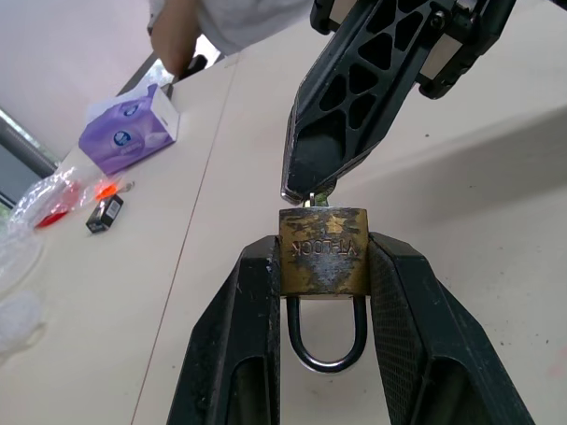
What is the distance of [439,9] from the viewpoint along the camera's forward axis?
0.339 feet

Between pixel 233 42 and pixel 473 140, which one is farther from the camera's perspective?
pixel 233 42

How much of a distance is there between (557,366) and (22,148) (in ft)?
3.027

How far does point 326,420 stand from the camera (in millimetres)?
171

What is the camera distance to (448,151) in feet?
0.828

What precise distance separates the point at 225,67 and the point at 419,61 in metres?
0.550

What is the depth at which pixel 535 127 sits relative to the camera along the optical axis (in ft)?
0.766

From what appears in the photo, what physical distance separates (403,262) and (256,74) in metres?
0.490

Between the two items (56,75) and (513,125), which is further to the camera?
(56,75)

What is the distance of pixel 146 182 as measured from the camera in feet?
1.419

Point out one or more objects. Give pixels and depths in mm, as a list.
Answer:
- brass padlock [324, 254]: 93 mm
- tiny silvery key [316, 198]: 111 mm

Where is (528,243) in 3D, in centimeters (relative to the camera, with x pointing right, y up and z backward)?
(12.6, -1.6, -18.6)

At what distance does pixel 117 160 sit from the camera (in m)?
0.466

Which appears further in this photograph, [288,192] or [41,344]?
[41,344]

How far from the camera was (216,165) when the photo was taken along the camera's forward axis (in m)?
0.387

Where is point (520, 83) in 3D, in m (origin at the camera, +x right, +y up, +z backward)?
(0.174, 0.095, -0.267)

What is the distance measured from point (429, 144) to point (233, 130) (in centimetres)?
23.3

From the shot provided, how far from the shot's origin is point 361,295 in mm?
93
